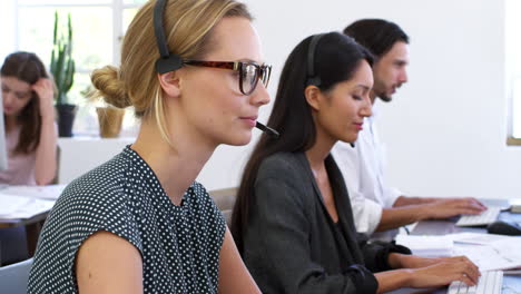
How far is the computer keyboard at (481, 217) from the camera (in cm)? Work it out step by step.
Opposite edges: (456, 224), (501, 209)
True size ≈ 16.4 cm
Size in pixels = √((501 − 456)² + (224 − 209)²) = 47 px
Focal length ≈ 690 px
Depth = focal length × true size ÷ size in pixels = 690 × 16.4 ÷ 47 = 240.8 cm
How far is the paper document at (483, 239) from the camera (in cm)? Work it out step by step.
Opposite edges: (450, 238), (518, 238)
True size ≈ 19.7 cm
Size in pixels = 518 − 450 = 68 px
Depth = focal length × true size ÷ size in pixels = 690 × 19.7 ÷ 68 = 199.9 cm
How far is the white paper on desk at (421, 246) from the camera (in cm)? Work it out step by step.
Opposite edges: (396, 243), (453, 245)
True size ≈ 16.0 cm
Size in pixels = √((453 − 396)² + (245 − 243)²) = 57 px
Depth = focal length × true size ÷ size in pixels = 690 × 16.0 ÷ 57 = 193.7 cm
